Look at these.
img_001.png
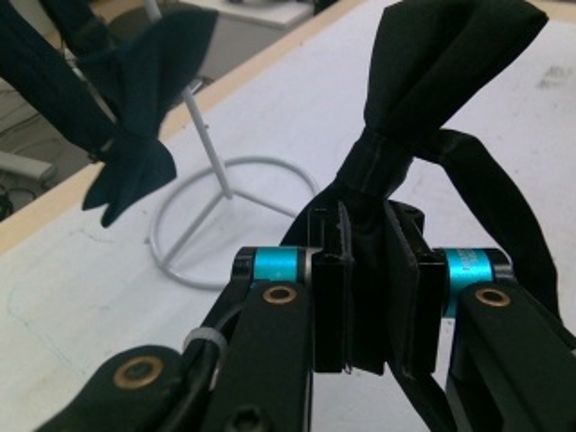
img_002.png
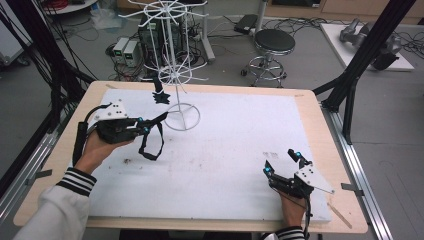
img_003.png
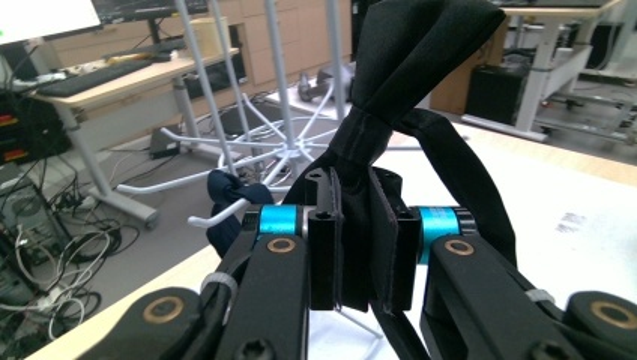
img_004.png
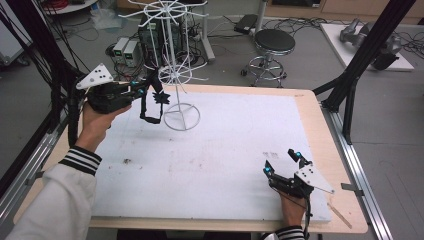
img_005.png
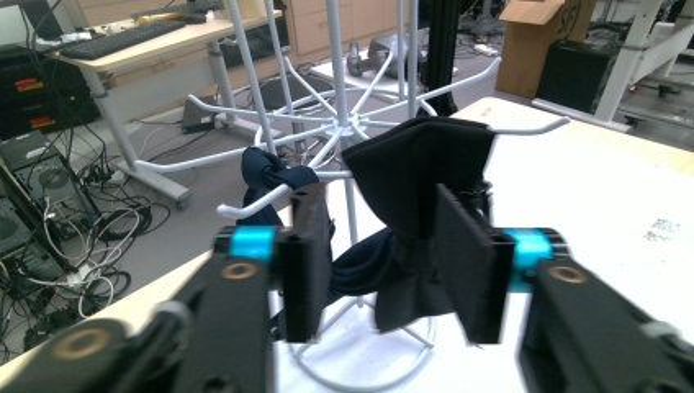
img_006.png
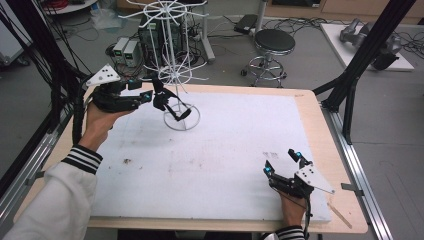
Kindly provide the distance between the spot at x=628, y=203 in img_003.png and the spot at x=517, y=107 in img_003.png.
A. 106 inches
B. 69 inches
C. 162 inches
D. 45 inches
B. 69 inches
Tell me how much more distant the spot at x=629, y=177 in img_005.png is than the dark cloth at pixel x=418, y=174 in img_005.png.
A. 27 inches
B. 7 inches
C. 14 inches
C. 14 inches
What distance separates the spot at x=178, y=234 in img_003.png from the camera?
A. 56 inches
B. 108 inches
A. 56 inches
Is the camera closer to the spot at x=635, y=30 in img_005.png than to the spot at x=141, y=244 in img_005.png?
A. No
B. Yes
A. No
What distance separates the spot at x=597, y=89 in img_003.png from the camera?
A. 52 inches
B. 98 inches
B. 98 inches
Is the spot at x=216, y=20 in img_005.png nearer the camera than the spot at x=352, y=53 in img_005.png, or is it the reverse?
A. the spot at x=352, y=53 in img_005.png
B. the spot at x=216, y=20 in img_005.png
B. the spot at x=216, y=20 in img_005.png
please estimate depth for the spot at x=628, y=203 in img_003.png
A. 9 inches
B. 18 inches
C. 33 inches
B. 18 inches
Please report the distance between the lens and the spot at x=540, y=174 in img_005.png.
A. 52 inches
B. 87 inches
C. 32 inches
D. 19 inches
D. 19 inches
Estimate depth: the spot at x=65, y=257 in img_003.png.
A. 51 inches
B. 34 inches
A. 51 inches
